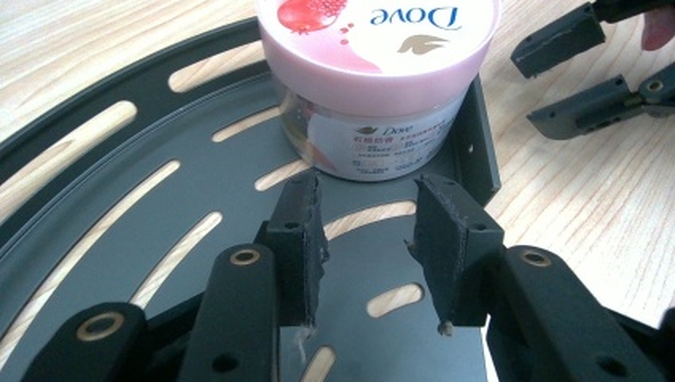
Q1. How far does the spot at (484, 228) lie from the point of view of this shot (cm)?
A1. 7.7 centimeters.

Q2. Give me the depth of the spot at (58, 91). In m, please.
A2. 0.207 meters.

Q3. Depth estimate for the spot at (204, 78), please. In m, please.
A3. 0.207 meters.

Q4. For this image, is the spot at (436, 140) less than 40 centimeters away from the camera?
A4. Yes.

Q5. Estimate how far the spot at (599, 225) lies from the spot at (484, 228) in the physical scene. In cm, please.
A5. 13.0 centimeters.

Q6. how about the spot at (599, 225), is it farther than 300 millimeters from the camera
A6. No.

